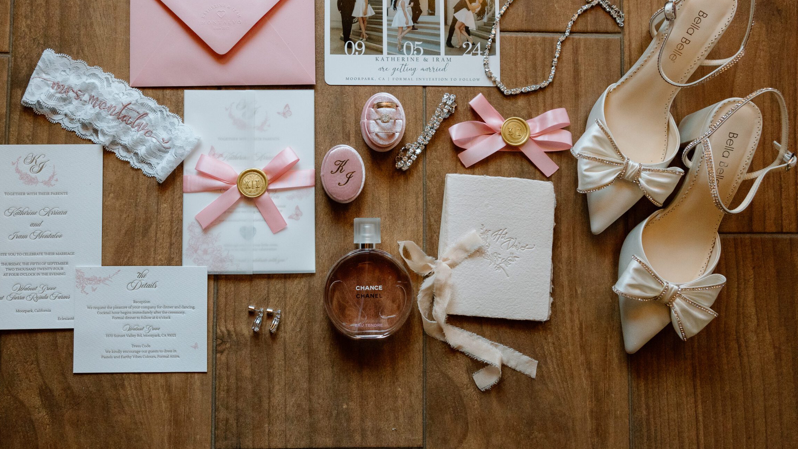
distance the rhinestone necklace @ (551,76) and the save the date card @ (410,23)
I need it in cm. roughly 15.3 cm
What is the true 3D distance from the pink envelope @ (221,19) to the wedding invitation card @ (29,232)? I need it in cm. roughly 28.2 cm
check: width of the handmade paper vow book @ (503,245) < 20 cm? yes
